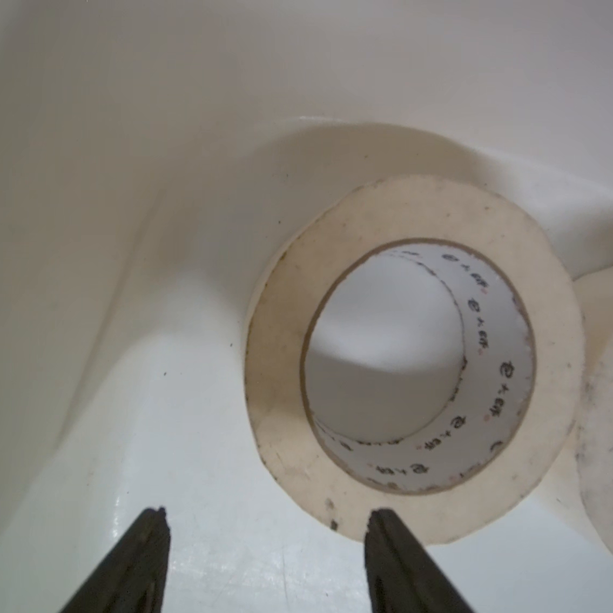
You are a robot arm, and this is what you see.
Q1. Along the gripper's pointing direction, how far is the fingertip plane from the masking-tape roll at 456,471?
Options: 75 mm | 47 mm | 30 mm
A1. 30 mm

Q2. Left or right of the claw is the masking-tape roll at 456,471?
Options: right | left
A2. right

